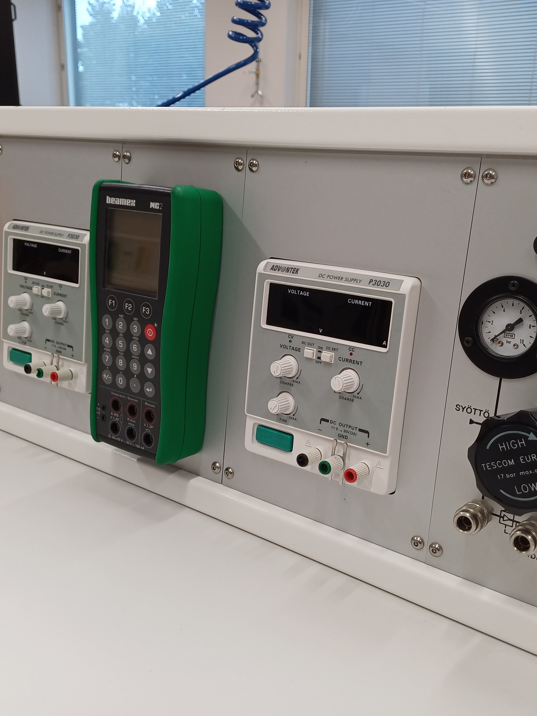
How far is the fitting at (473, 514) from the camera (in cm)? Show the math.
Opposite edges: (457, 529), (489, 503)
True size ≈ 2.6 cm
Apparent size = √((489 - 457)² + (529 - 503)²) = 41 px
Focal length ≈ 710 px
Distance from the camera = focal length · true size / apparent size = 710 · 2.6 / 41 = 45.0 cm
